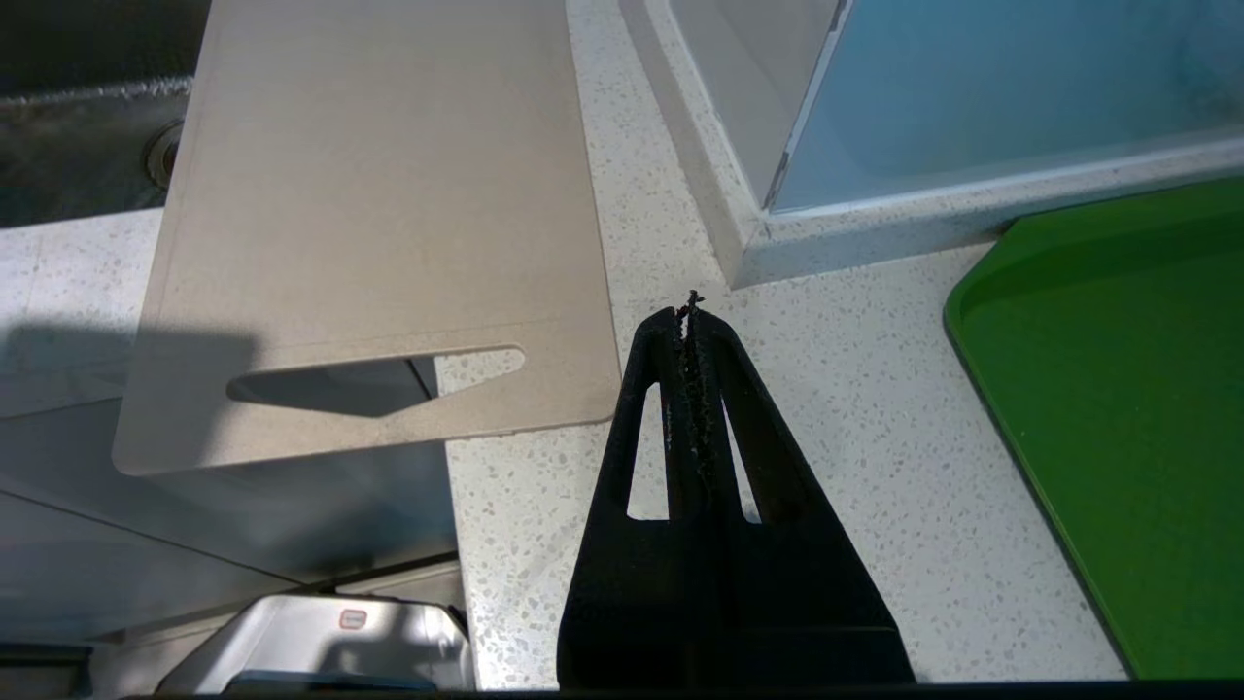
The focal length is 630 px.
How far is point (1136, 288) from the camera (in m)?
0.387
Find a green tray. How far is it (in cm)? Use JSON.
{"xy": [1094, 312], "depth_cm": 37.6}
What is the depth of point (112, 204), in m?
0.634
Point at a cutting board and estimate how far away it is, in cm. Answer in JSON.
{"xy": [377, 234], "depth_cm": 36.1}
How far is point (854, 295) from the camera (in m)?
0.370
